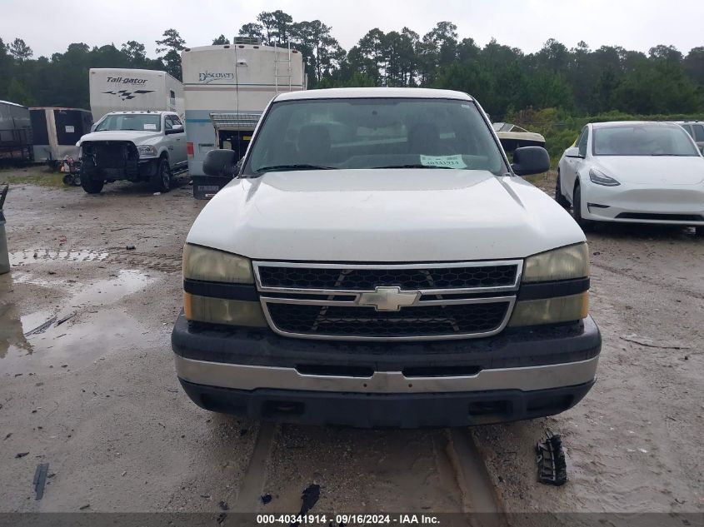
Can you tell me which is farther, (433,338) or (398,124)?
(398,124)

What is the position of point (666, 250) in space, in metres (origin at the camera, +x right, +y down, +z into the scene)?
(4.13, -0.18, 7.76)

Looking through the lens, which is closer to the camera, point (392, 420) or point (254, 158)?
point (392, 420)

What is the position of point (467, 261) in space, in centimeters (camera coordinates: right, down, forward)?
(48, -1, 246)

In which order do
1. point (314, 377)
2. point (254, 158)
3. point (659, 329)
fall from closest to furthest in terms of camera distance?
point (314, 377) < point (254, 158) < point (659, 329)

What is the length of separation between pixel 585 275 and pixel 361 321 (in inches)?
40.7

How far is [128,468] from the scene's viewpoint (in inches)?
117

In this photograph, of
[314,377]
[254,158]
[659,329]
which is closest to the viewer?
[314,377]

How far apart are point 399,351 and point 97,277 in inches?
205

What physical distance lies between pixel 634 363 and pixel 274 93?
35.5 ft

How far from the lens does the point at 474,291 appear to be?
2479 mm

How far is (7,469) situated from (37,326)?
2.35m

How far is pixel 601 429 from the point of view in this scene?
330 centimetres

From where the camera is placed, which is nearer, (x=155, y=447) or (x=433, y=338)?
(x=433, y=338)

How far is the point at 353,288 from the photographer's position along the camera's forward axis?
246cm

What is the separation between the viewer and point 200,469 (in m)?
2.96

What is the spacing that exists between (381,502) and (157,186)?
44.6ft

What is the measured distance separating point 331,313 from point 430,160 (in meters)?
1.64

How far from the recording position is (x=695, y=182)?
783cm

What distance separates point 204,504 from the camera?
2.69 meters

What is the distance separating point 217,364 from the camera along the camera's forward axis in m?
2.53

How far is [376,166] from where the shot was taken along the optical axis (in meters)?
3.71

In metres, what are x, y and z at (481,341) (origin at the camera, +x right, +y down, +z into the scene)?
(0.56, 0.34, 2.54)
